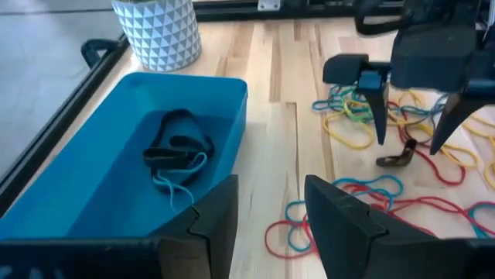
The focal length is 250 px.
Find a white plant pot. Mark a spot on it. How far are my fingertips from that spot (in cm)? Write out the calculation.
Where the fingertips would meet: at (272, 185), depth ≈ 11.0 cm
White plant pot: at (158, 23), depth ≈ 40.3 cm
Forward = object depth - fingertip depth = 40.3 - 11.0 = 29.3 cm
Right of the fingertips ≈ -15.7 cm
Down from the fingertips ≈ -21.0 cm
Distance = √(forward² + right² + down²) = √(29.3² + (-15.7)² + (-21.0)²) = 39.3 cm
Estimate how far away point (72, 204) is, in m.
0.29
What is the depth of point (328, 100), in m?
0.39
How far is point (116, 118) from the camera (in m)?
0.35
